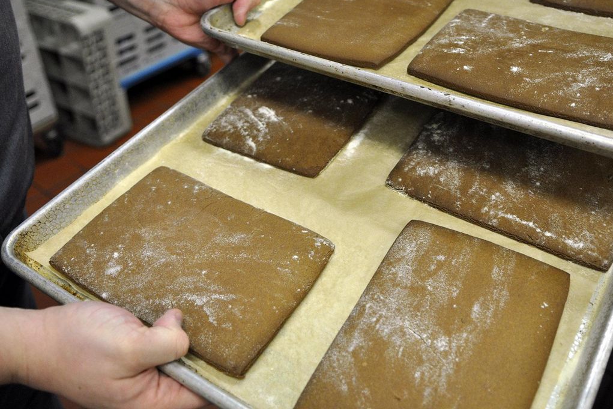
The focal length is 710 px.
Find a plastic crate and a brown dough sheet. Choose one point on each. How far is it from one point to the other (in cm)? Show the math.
Plastic crate: pixel (79, 66), depth ≈ 124.8 cm
Brown dough sheet: pixel (197, 264), depth ≈ 59.1 cm
Gap in the image plane ≈ 43.9 cm
Depth gap = 124.8 − 59.1 = 65.7 cm
Straight-line distance = √(gap in the image plane² + depth gap²) = √(43.9² + 65.7²) = 79.0 cm
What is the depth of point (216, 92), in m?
0.766
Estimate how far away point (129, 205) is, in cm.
64.1
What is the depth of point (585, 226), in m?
0.604
